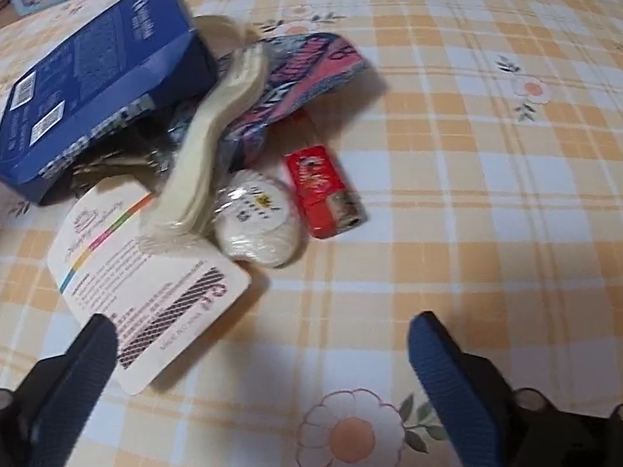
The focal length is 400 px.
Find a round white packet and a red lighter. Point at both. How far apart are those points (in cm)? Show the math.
Round white packet: pixel (259, 216), depth: about 17.2 cm
Red lighter: pixel (322, 192), depth: about 17.9 cm
Difference in the image plane: about 3.0 cm
Depth difference = 17.9 - 17.2 = 0.7 cm
Total distance = sqrt(difference in the image plane^2 + depth difference^2) = sqrt(3.0^2 + 0.7^2) = 3.1 cm
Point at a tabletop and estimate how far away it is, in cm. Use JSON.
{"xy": [489, 185], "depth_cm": 17.4}
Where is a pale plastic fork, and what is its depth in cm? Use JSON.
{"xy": [197, 157], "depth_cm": 17.4}
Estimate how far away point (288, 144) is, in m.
0.21
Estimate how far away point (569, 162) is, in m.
0.17
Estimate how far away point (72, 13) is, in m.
0.44
